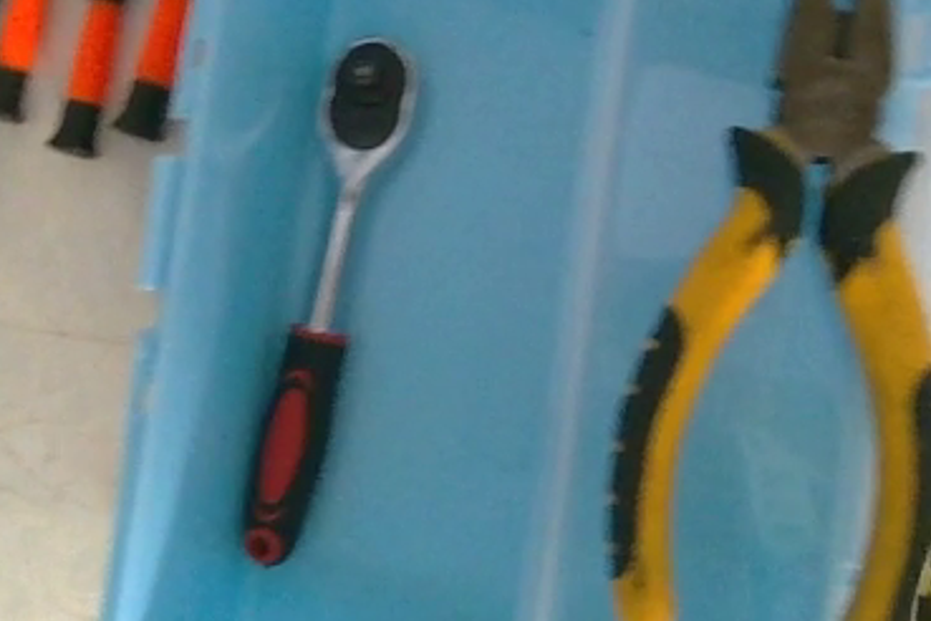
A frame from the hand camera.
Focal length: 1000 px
From the camera's view, does putting your hand on the right side of the yellow-handled pliers at x=838, y=117 and pushing move the yellow-handled pliers at x=838, y=117 toward the red-handled ratchet at x=291, y=440?
(1) no (2) yes
2
Imagine looking back at the camera from the far side of the scene. Would the yellow-handled pliers at x=838, y=117 be on your right or left compared to the red-handled ratchet at x=291, y=440?
(1) right (2) left
2
A graduated filter darkens the photo progressively toward its top edge. Which of the yellow-handled pliers at x=838, y=117 or the red-handled ratchet at x=291, y=440 gets darkened more?
(1) the red-handled ratchet (2) the yellow-handled pliers
2
